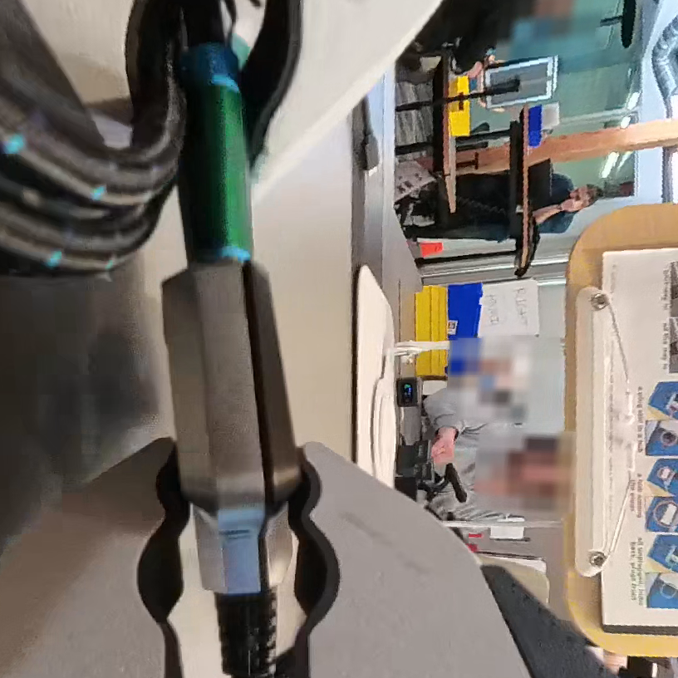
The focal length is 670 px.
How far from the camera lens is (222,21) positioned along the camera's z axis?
4.86 inches

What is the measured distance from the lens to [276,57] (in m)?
0.116

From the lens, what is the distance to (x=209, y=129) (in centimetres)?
11.2

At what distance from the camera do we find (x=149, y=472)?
10.9 centimetres

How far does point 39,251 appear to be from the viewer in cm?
8.6

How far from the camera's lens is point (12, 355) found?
0.127 meters
